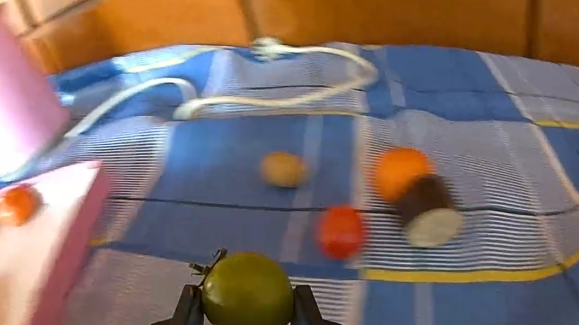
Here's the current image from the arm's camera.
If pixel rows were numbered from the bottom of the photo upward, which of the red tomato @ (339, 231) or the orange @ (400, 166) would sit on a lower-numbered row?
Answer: the red tomato
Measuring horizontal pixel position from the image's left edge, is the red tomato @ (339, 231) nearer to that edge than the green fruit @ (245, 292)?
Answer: no
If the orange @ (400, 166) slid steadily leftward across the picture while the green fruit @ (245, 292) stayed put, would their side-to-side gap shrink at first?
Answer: yes
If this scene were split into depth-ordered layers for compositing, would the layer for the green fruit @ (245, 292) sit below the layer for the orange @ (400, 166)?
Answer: no
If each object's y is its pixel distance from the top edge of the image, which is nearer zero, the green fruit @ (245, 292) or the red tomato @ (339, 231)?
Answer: the red tomato
